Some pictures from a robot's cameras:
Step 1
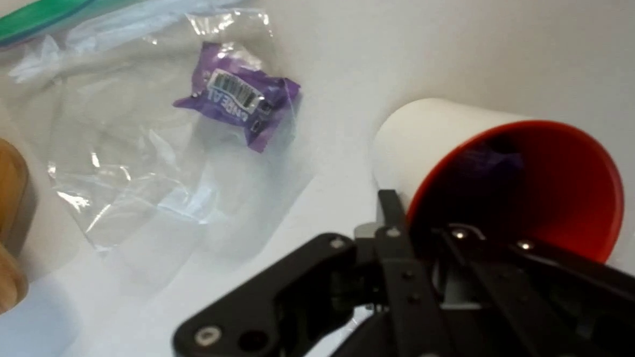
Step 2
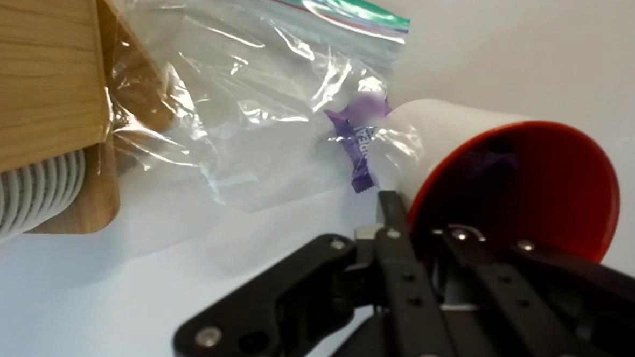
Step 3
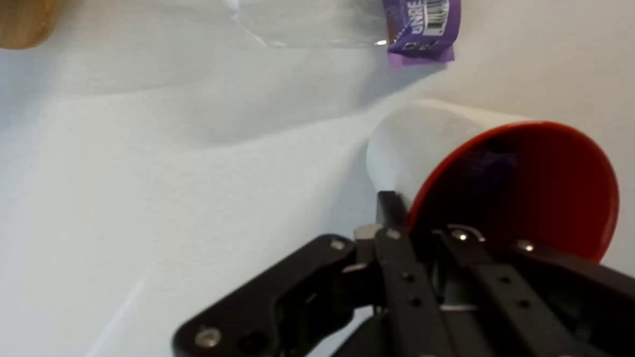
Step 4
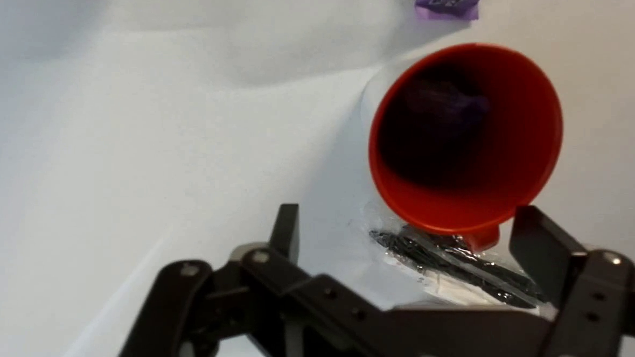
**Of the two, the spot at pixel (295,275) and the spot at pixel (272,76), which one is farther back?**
the spot at pixel (272,76)

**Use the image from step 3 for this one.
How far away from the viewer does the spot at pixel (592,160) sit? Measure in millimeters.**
153 millimeters

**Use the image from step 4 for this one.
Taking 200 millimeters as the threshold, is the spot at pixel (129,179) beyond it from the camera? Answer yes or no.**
yes

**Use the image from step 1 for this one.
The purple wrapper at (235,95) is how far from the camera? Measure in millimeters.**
233 millimeters

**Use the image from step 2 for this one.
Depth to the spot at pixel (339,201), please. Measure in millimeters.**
286 millimeters

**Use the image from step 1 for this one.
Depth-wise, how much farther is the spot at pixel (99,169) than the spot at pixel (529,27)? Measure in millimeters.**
41 millimeters

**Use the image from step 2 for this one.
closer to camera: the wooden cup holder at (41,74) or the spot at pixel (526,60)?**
the wooden cup holder at (41,74)

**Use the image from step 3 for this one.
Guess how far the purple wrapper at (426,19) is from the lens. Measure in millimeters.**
218 millimeters

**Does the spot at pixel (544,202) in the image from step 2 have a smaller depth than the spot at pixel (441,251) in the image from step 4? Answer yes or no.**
yes

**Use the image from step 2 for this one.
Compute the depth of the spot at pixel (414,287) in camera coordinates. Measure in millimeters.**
93 millimeters

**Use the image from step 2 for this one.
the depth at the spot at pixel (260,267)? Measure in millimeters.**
301 millimeters

